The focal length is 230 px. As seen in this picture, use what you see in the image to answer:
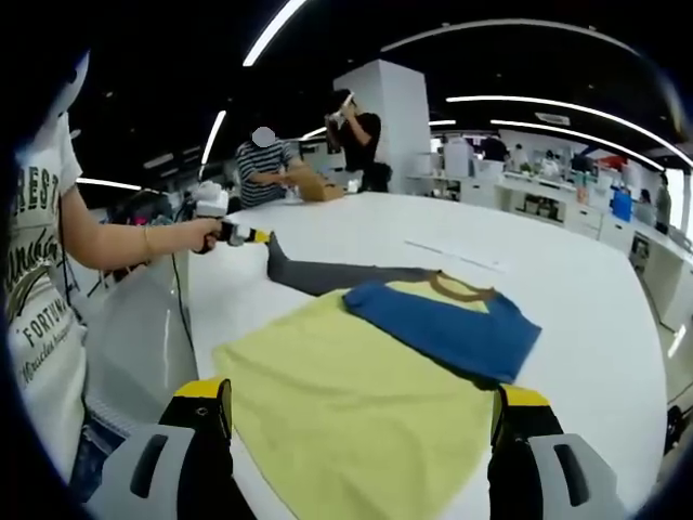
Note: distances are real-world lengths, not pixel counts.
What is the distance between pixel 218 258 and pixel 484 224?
96.1 centimetres

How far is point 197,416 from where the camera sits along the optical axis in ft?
0.20

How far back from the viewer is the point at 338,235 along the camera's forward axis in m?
0.73

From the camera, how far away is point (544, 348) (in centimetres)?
24.1

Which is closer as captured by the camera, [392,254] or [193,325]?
[193,325]

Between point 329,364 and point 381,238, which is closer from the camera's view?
point 329,364

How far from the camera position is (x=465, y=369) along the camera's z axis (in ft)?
0.78

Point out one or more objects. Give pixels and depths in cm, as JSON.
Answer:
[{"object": "yellow-and-blue garment", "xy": [368, 402], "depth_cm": 22.8}]

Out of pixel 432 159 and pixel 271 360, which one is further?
pixel 432 159

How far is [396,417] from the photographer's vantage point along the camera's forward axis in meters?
0.21

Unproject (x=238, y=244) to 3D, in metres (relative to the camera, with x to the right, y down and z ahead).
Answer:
(-0.249, -0.073, 0.427)

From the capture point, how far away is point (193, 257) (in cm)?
77.0

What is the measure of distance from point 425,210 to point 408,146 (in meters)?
2.38

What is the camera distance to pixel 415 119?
2.67 metres

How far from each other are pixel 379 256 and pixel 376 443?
44.0cm

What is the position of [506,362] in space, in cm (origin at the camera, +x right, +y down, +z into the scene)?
(18.5, 10.4, 23.2)

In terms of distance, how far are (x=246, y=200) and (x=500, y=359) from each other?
1.88 metres

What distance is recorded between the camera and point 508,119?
4073 millimetres
